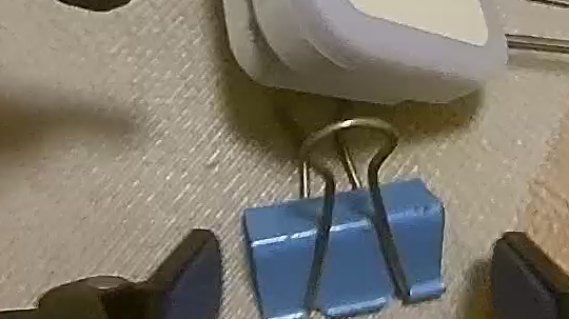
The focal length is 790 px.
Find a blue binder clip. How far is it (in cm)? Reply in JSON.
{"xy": [336, 255], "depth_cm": 14.7}
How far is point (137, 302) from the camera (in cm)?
9.5
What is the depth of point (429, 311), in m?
0.155
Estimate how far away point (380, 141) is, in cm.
16.7
